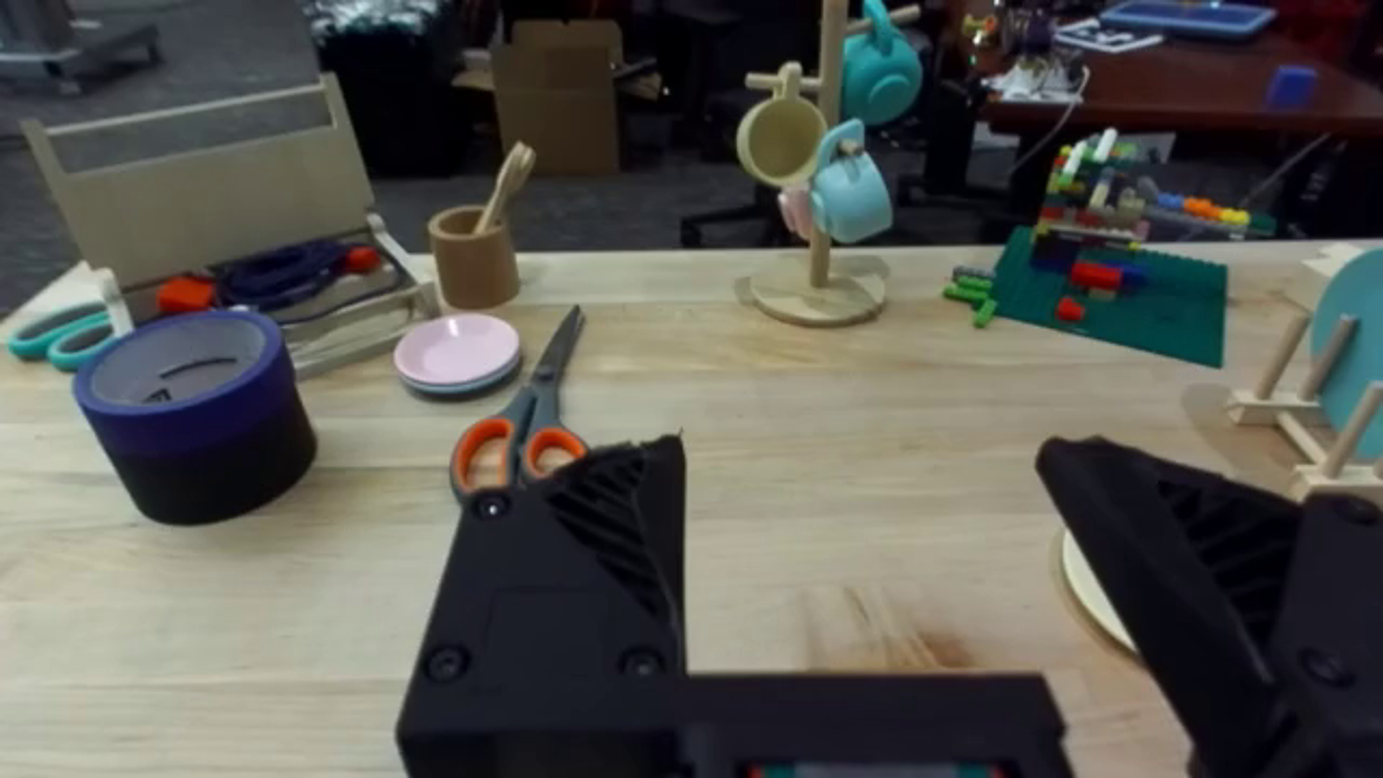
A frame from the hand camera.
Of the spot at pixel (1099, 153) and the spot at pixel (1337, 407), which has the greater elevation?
The spot at pixel (1099, 153).
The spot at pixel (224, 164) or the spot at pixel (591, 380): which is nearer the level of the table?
The spot at pixel (591, 380).
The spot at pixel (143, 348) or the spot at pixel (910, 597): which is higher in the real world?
The spot at pixel (143, 348).
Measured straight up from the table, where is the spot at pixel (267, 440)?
~3.6 centimeters.
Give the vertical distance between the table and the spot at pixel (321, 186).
~7.9 centimeters.
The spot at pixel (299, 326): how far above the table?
~1.9 centimeters.
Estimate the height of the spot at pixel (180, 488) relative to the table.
~2.5 centimeters.
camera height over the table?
~29.5 centimeters.
